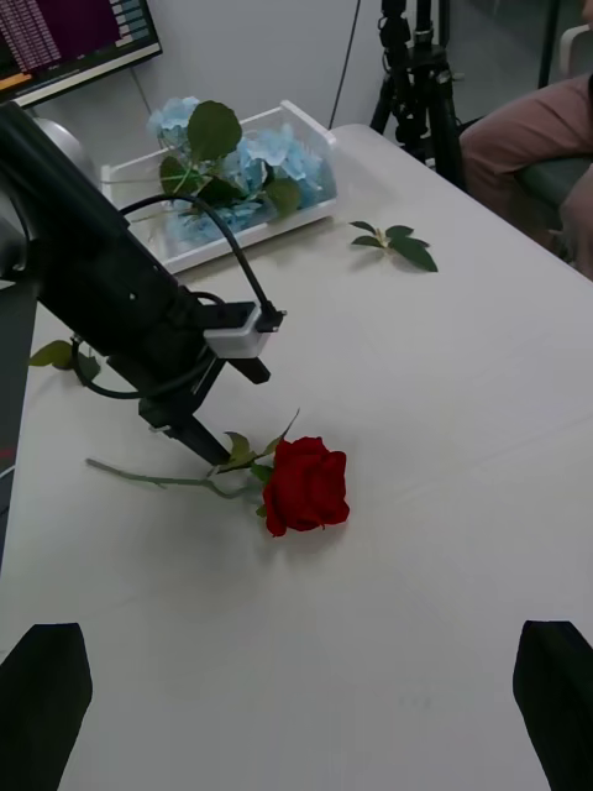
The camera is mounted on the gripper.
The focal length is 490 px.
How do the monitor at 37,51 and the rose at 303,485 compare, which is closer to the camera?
Looks like the rose.

